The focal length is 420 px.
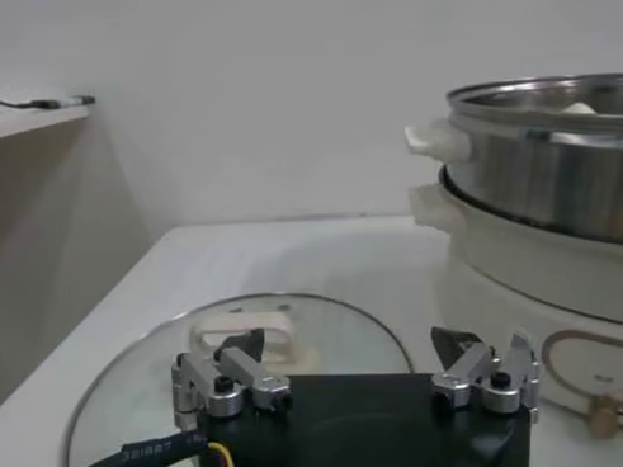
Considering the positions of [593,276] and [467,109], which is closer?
[593,276]

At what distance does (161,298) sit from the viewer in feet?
1.68

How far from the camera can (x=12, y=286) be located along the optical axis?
31.51 inches

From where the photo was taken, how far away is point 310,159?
66.7 centimetres

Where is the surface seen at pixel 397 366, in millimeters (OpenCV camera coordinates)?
(77, 117, 364)

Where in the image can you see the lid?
(300,336)

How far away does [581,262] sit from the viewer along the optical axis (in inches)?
9.98

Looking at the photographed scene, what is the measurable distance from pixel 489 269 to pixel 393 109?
375 millimetres

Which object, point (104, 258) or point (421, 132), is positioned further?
point (104, 258)

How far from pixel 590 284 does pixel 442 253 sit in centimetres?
30.1

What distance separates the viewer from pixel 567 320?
27.4 cm

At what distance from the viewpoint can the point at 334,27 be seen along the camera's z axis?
58.8cm

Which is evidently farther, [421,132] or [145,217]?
[145,217]

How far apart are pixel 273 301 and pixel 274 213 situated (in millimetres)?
264

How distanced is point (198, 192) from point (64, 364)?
35.5 cm

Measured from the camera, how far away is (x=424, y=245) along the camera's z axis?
0.58 m

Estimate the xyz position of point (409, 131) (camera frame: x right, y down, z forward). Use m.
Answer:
(0.083, -0.087, 0.353)

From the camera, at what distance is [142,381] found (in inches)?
14.95

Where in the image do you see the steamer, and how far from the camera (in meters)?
(603, 178), 0.228 meters
